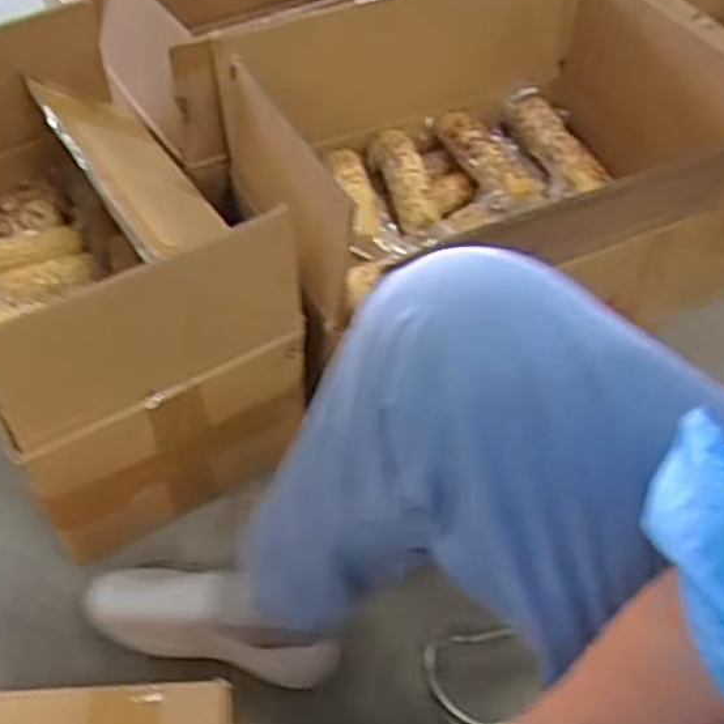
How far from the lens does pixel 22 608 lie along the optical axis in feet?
2.611

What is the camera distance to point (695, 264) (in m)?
1.013

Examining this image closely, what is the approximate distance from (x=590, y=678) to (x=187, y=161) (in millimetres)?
743

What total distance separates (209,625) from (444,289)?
420mm

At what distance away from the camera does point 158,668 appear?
30.04 inches

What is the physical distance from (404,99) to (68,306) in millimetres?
640

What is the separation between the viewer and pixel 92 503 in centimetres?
75.9

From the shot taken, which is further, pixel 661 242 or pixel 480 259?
pixel 661 242

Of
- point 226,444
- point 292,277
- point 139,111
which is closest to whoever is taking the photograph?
point 292,277

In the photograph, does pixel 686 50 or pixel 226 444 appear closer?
pixel 226 444

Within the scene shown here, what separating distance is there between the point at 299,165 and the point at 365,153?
0.280m

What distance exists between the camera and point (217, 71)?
34.68 inches

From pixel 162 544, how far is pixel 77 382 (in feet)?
0.812

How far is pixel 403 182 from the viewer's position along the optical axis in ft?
3.140

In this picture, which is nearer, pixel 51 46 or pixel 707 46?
pixel 51 46

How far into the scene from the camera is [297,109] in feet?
3.438

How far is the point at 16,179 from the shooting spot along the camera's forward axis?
98.9 centimetres

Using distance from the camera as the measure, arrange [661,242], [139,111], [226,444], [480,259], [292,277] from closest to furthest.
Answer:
[480,259]
[292,277]
[226,444]
[661,242]
[139,111]

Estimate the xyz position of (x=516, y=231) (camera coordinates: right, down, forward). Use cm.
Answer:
(12.7, -10.7, 71.0)

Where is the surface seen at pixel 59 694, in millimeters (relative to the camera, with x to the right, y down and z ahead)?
(-211, 232, 551)

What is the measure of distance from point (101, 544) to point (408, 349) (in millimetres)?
480

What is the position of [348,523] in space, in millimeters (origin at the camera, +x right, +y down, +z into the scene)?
(-10, 108, 552)

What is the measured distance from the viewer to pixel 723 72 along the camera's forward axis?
1028 millimetres
